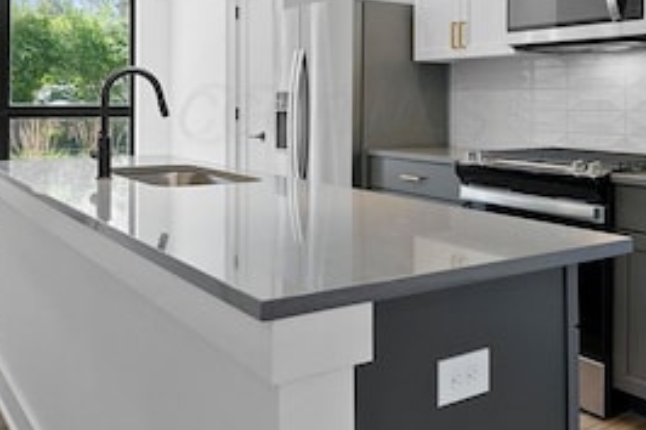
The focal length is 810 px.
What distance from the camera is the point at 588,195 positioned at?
291 centimetres

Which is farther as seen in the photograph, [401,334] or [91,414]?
[91,414]

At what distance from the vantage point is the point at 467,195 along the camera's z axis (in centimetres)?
347

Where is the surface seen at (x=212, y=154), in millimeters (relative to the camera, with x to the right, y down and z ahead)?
(-1041, -594, 7625)

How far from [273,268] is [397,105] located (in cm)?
312

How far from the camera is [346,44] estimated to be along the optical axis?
4.10 m

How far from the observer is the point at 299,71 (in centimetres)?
444

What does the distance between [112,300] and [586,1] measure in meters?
2.24

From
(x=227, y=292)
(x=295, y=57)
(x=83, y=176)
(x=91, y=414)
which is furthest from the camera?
(x=295, y=57)

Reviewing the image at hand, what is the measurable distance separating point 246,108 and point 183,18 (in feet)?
10.3

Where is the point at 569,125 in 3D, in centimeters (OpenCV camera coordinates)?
(117, -43, 379)

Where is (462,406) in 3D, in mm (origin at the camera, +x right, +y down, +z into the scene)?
(247, 331, 1479)

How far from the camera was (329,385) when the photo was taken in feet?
4.00

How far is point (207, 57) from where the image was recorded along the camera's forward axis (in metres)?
7.61

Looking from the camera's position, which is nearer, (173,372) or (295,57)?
(173,372)

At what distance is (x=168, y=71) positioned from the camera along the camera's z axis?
8440 millimetres

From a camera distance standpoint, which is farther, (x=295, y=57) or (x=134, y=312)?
(x=295, y=57)

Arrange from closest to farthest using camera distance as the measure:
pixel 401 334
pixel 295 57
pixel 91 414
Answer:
pixel 401 334 → pixel 91 414 → pixel 295 57

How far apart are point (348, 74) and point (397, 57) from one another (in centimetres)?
30

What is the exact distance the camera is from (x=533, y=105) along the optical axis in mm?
3965

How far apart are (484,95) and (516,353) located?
2.90 metres

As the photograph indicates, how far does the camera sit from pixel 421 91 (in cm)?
436

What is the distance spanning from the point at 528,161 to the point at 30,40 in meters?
5.98
